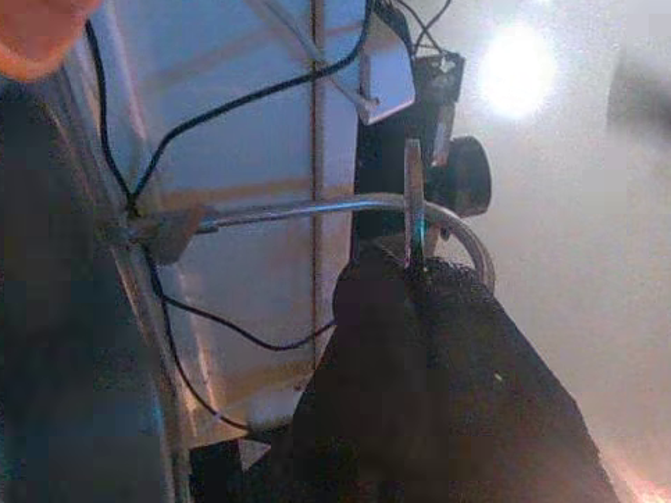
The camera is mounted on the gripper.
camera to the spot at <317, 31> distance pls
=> About 47.3 cm.
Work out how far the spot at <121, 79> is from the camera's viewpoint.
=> Around 47.5 cm.
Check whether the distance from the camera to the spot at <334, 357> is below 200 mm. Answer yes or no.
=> yes
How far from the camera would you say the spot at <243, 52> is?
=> 48.3 cm or so.
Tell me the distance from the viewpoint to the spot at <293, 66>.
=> 50.1 cm or so.
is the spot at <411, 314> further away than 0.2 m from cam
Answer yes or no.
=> no
